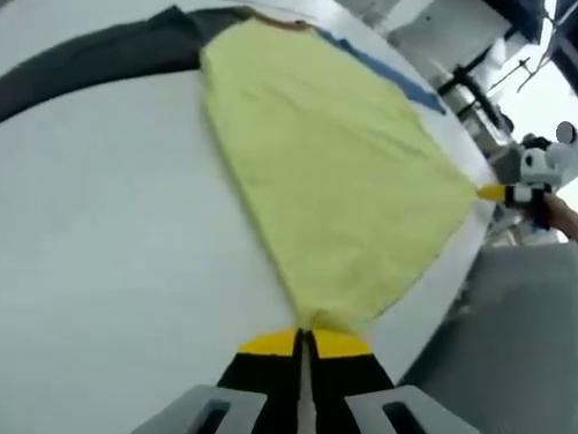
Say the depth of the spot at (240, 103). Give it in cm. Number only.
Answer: 17.6
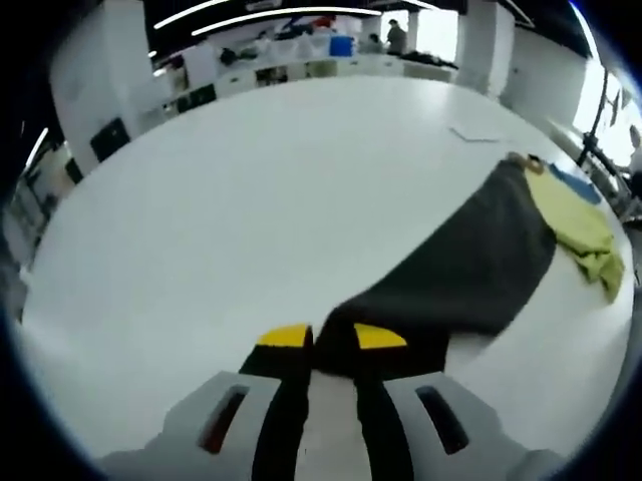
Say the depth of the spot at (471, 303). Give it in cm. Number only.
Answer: 13.1
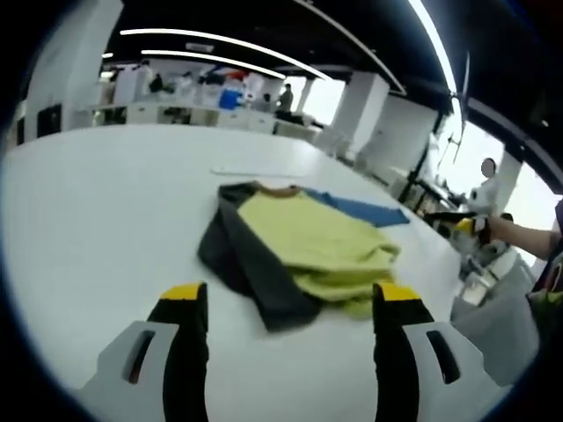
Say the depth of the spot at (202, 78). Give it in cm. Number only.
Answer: 434.9
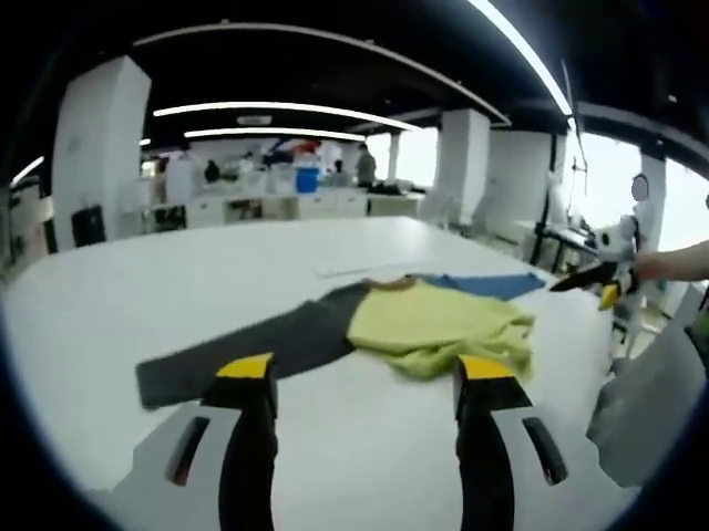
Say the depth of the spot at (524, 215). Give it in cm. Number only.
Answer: 378.7
